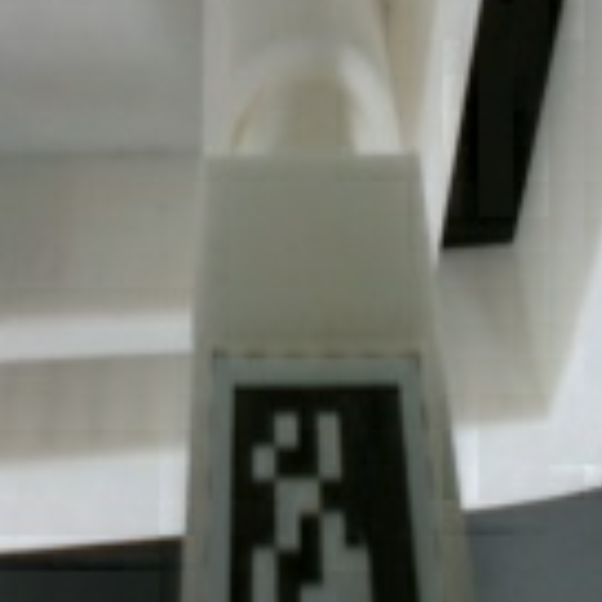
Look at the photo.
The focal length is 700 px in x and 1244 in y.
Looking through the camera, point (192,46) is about 14.2 cm away.
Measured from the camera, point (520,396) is 15.6 cm away.
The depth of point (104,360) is 15.4 cm.
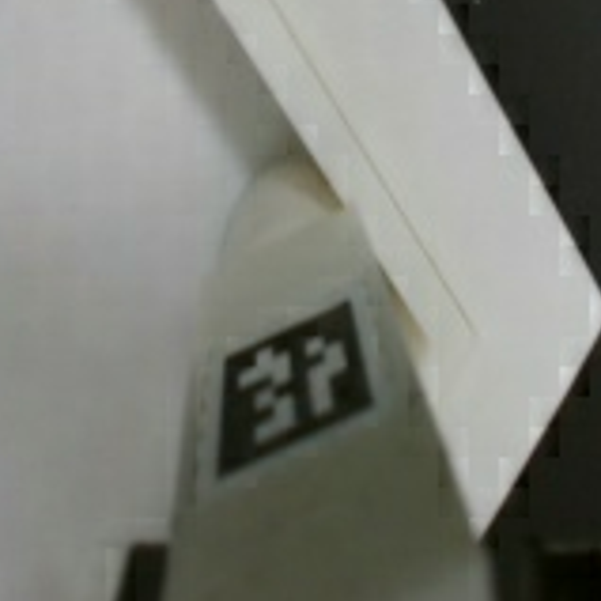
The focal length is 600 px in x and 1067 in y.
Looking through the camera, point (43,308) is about 14.2 cm away.
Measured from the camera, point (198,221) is 14.0 cm away.
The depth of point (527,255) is 11.8 cm.
